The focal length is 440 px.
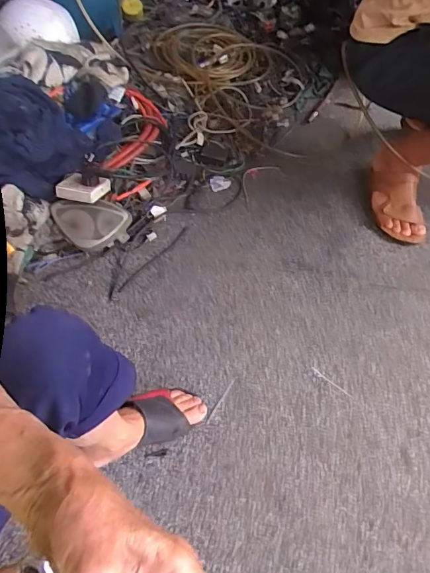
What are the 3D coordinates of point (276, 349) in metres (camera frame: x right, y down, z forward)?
(0.123, 0.125, 0.882)

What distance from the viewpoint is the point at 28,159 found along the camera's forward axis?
100.6 centimetres

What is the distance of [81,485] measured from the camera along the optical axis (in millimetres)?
251

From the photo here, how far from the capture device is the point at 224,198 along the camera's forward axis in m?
1.129

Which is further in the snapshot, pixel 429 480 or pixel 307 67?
pixel 307 67

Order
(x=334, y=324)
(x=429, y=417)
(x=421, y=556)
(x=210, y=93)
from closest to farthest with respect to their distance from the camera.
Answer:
1. (x=421, y=556)
2. (x=429, y=417)
3. (x=334, y=324)
4. (x=210, y=93)

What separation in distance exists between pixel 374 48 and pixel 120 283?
0.722 m

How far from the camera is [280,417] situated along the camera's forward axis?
2.657ft

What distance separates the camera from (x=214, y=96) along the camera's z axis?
4.180 ft

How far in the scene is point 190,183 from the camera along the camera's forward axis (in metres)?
1.143

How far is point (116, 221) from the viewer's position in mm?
975

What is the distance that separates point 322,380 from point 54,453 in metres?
0.649

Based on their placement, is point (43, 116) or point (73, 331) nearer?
point (73, 331)

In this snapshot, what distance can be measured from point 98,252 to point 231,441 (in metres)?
0.518

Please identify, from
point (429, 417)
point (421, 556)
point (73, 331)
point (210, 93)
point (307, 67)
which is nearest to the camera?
point (73, 331)

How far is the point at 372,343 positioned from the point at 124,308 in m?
0.516

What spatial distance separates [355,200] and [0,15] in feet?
3.624

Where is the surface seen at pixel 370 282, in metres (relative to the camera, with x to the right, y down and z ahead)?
(0.338, -0.008, 0.968)

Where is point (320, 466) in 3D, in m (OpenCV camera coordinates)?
(0.181, 0.308, 0.760)

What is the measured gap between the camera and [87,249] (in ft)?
3.311

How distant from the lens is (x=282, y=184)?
1.152 m

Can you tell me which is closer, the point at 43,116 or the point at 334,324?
the point at 334,324

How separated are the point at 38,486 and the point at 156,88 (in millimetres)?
1231
